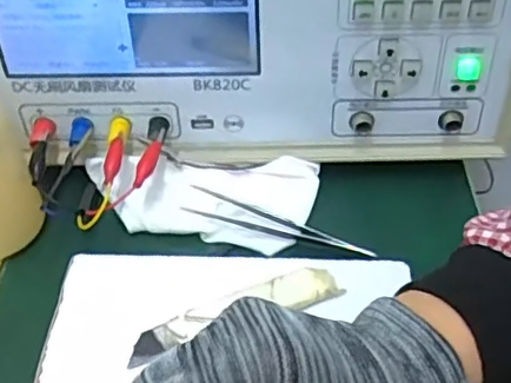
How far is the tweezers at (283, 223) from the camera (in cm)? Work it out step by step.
Edge pixels: (191, 185), (376, 256)
Real size across the view: about 12.2 cm
Apparent size = sqrt((376 - 191)^2 + (256 - 185)^2) = 198 px
Focal length: about 660 px
Depth = focal length * real size / apparent size = 660 * 12.2 / 198 = 40.7 cm
